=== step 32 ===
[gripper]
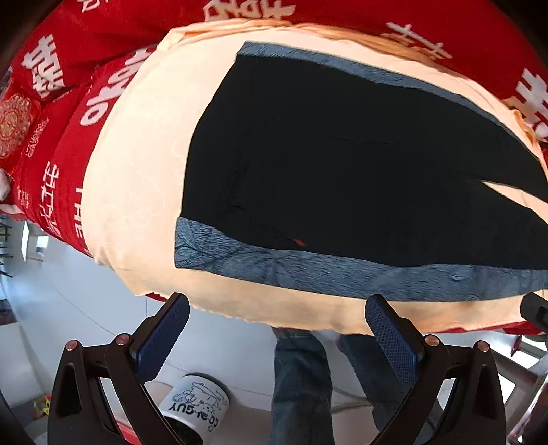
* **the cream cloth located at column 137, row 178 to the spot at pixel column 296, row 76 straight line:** 0.26 metres
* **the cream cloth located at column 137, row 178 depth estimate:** 0.24 metres
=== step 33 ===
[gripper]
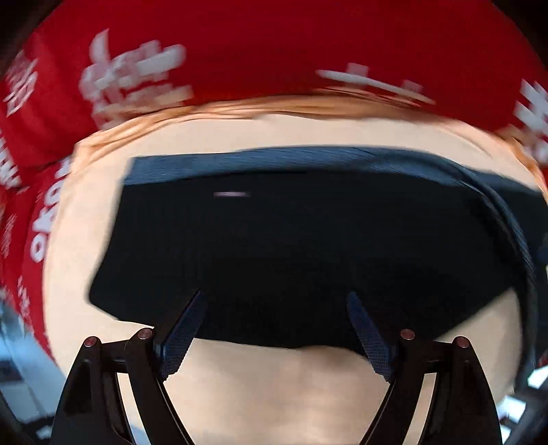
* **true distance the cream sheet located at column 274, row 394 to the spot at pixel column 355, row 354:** 0.08 metres
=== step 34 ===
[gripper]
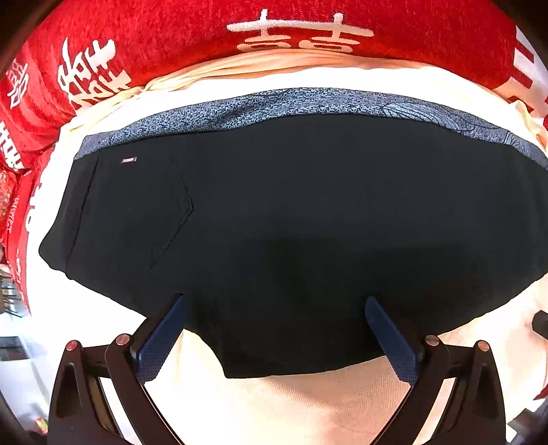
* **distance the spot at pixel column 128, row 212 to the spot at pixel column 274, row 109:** 0.15 metres
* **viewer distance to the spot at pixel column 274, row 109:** 0.16 metres
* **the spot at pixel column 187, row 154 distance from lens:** 0.16 metres
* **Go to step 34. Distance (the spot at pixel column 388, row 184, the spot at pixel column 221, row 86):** 0.20 metres
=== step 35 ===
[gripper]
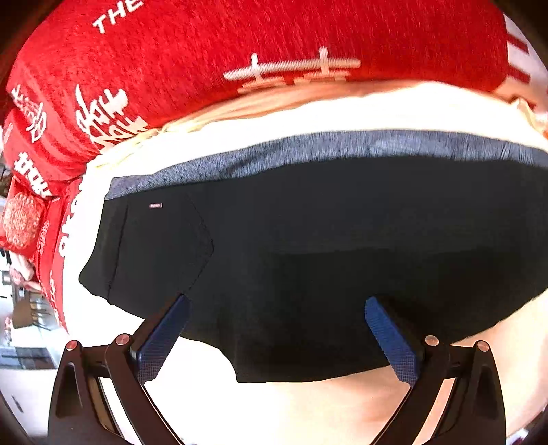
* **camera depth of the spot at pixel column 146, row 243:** 0.21 metres
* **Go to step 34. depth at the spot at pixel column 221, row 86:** 0.19 metres
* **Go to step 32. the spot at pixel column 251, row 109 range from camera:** 0.22 metres
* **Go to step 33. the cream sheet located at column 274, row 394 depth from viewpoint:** 0.16 metres
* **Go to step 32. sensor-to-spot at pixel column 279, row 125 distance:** 0.22 metres
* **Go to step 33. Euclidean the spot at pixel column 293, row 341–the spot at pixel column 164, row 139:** 0.31 metres
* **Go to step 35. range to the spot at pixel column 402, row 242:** 0.13 metres
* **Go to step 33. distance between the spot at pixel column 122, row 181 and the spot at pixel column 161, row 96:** 0.14 metres
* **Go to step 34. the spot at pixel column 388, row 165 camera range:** 0.13 metres
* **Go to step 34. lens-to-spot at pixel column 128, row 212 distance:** 0.15 metres
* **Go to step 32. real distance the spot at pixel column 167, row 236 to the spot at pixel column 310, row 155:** 0.19 metres
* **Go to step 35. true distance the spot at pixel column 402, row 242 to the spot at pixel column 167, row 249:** 0.22 metres
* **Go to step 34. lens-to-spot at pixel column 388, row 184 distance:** 0.12 metres
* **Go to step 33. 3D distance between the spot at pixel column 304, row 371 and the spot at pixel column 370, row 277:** 0.11 metres
